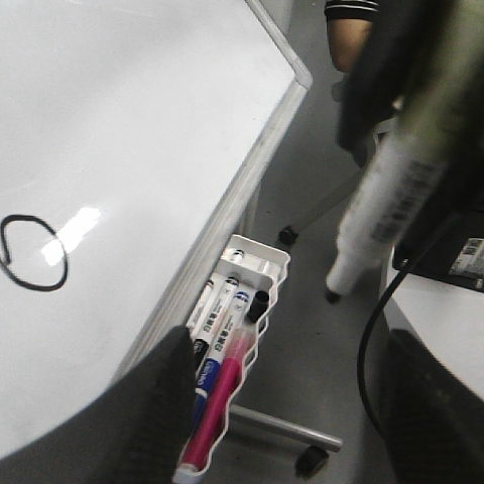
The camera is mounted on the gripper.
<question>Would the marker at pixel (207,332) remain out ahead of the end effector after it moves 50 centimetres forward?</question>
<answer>No.</answer>
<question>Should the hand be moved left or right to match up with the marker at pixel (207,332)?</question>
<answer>Aligning the TCP with the marker at pixel (207,332) requires a shift to the left.</answer>
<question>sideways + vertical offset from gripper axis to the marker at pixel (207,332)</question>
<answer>The sideways and vertical offset from the gripper's axis to the marker at pixel (207,332) is 7.2 centimetres to the left and 17.9 centimetres down.</answer>
